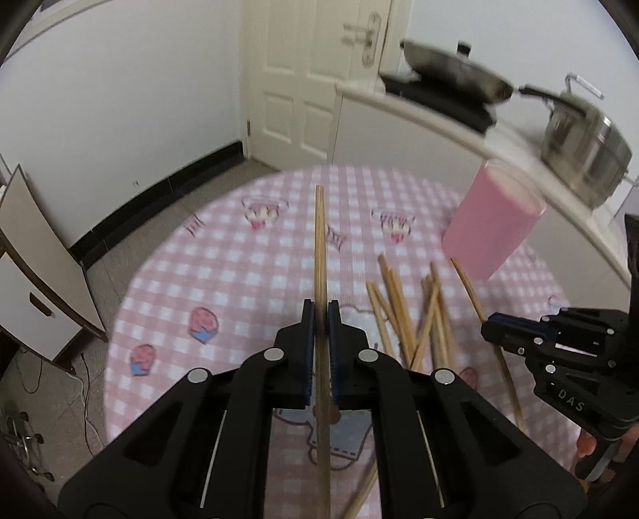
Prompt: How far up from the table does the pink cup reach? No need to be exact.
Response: approximately 108 mm

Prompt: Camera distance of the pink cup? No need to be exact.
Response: approximately 178 mm

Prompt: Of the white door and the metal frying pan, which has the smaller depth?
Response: the metal frying pan

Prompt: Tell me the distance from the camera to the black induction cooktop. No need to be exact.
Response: approximately 399 mm

